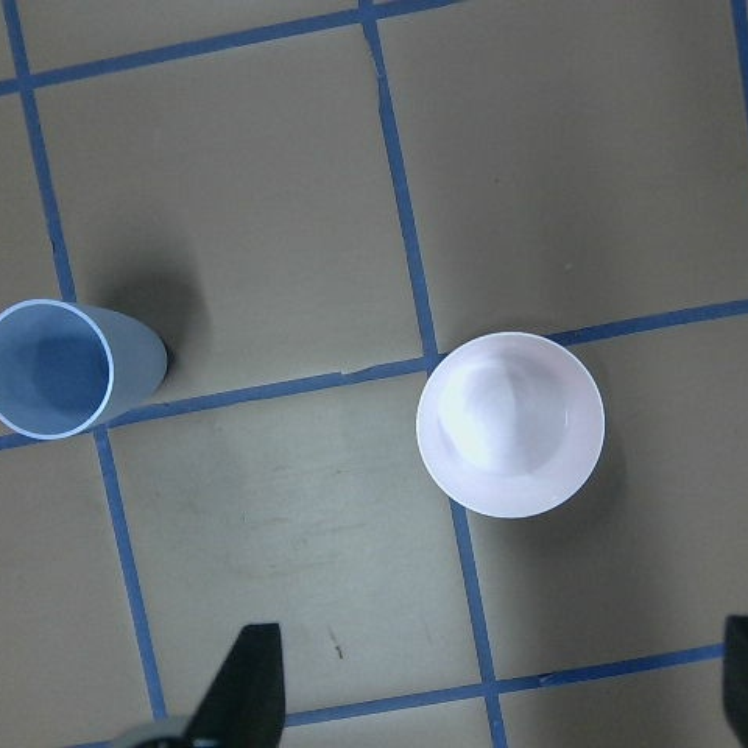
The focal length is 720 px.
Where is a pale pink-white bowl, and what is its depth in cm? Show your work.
Pixel: (511, 421)
Opposite edges: (415, 425), (605, 425)
Span in the image = 605 - 415 = 190 px
True span ≈ 12.3 cm
Distance from the camera = focal length * true span / span in the image = 720 * 12.3 / 190 = 46.6 cm
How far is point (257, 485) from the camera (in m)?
0.51
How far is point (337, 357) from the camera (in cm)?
50.4
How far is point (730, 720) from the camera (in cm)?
14.4
